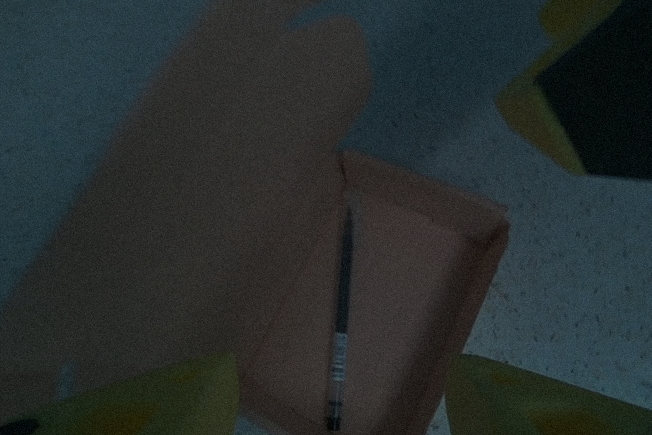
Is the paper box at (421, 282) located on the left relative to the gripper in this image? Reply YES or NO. NO
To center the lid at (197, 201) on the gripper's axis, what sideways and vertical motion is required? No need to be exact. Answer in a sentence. That's 54 mm to the left and 0 mm up.
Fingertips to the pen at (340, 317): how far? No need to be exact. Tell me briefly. roughly 178 mm
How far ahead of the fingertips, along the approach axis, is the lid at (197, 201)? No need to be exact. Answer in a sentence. I'd say 82 mm.
